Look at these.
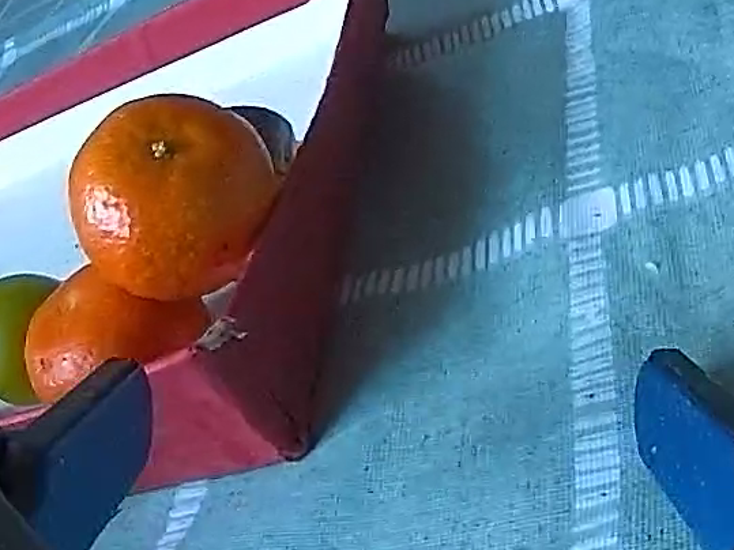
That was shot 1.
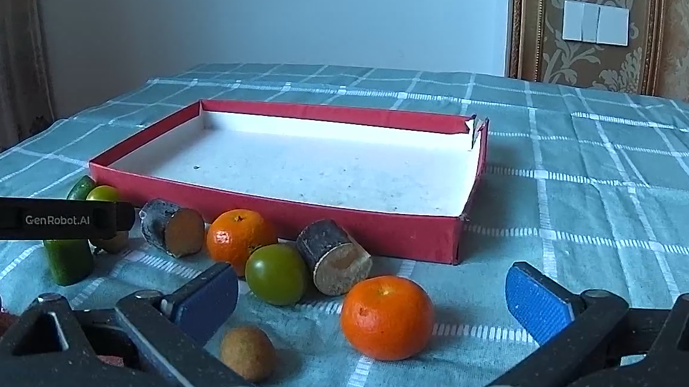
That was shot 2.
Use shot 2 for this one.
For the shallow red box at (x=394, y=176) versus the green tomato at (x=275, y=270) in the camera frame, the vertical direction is up.
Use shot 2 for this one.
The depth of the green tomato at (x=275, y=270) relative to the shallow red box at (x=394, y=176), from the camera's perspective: closer.
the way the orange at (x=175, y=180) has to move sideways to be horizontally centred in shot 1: right.
